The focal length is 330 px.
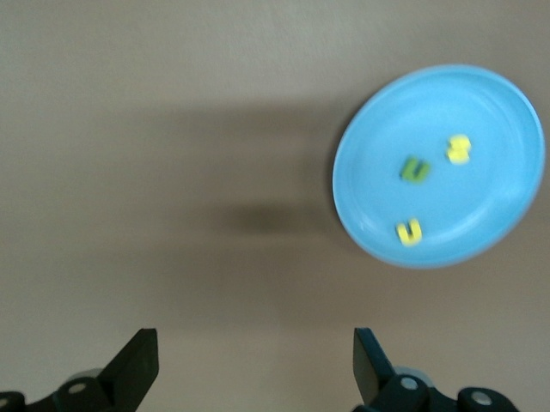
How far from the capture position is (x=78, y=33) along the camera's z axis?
0.295 m

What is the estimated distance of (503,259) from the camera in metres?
0.381

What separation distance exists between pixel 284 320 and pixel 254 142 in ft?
0.735

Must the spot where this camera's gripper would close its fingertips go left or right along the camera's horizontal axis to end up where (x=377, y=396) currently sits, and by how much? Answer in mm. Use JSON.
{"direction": "right", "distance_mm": 42}

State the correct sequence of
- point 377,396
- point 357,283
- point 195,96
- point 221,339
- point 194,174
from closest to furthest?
point 377,396, point 195,96, point 194,174, point 357,283, point 221,339

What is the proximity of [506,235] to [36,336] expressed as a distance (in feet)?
1.920

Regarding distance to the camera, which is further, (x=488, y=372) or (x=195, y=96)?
(x=488, y=372)

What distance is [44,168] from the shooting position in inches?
13.45

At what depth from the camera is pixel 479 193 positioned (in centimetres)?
34.2

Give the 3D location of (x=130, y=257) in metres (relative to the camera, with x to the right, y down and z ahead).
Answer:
(-0.170, 0.055, 0.381)

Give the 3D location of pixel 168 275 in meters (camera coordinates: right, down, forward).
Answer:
(-0.128, 0.077, 0.390)

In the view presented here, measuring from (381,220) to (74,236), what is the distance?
34.0cm

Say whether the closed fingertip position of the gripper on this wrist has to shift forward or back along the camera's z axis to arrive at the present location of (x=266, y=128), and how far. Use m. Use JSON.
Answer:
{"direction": "forward", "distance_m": 0.162}

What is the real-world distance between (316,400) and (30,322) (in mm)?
392

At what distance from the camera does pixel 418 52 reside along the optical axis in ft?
0.983

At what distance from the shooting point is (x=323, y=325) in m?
0.417

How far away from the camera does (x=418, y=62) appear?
0.302 meters

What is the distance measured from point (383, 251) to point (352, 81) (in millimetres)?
175

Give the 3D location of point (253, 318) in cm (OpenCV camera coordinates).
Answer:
(-3.1, 13.6, 41.3)

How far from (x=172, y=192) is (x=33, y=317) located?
0.255 m

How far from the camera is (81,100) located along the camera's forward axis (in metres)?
0.316

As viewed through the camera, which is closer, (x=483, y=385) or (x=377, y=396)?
(x=377, y=396)

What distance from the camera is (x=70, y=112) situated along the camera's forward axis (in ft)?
1.051

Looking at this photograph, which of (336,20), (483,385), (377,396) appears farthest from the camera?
(483,385)

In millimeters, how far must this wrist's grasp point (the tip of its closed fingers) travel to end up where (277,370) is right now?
321

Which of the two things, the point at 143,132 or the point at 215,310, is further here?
the point at 215,310

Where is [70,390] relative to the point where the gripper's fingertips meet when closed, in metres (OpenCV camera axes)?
(-0.053, -0.007, -0.063)
